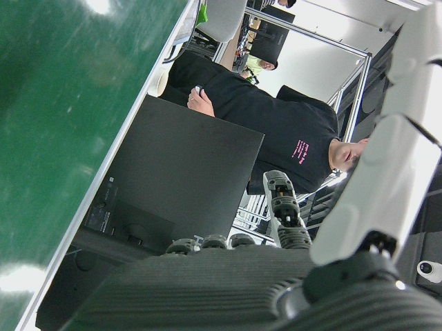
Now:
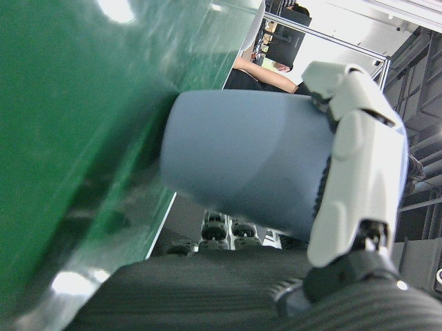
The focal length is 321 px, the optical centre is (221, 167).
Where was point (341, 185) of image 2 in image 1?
moved
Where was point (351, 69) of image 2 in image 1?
moved
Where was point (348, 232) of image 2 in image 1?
moved
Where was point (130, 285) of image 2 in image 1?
on the gripper
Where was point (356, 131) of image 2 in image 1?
moved
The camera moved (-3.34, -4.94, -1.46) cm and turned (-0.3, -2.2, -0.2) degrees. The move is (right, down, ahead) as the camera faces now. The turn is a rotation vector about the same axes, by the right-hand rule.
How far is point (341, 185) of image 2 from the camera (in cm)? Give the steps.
Match in image 1: it moved, so can't triangulate
Depth by eye ≈ 7.6 cm
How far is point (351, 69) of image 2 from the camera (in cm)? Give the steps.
Match in image 1: it moved, so can't triangulate
Depth by eye ≈ 10.4 cm
